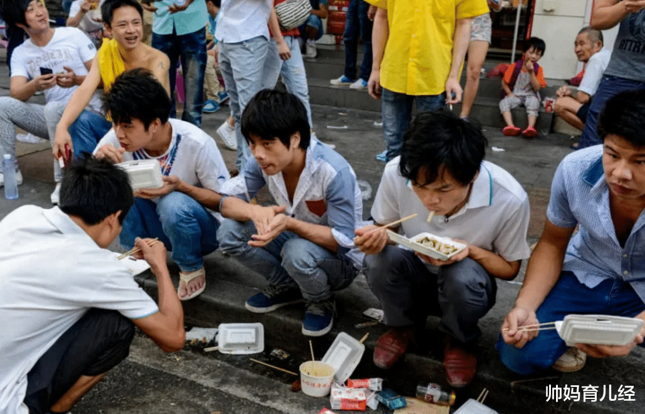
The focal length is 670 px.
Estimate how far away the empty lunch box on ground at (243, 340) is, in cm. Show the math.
Edge pixels: (217, 338), (263, 338)
Real span ≈ 22.3 cm
Span in the image = 263 - 217 = 46 px
Distance = focal length * real span / span in the image = 670 * 22.3 / 46 = 324.8 cm
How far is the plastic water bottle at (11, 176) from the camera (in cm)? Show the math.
Edge pixels: (7, 154), (12, 199)
Real span ≈ 31.9 cm
Span in the image = sqrt((12 - 7)^2 + (199 - 154)^2) = 45 px
Distance = focal length * real span / span in the image = 670 * 31.9 / 45 = 475.0 cm
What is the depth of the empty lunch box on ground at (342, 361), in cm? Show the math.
Edge pixels: (360, 342), (334, 381)
Real span ≈ 20.3 cm
Span in the image = sqrt((360 - 334)^2 + (381 - 342)^2) = 47 px
Distance = focal length * real span / span in the image = 670 * 20.3 / 47 = 289.4 cm
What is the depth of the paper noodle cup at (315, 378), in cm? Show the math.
Edge pixels: (317, 360), (317, 397)
Real span ≈ 15.3 cm
Span in the image = 397 - 360 = 37 px
Distance = focal length * real span / span in the image = 670 * 15.3 / 37 = 277.1 cm
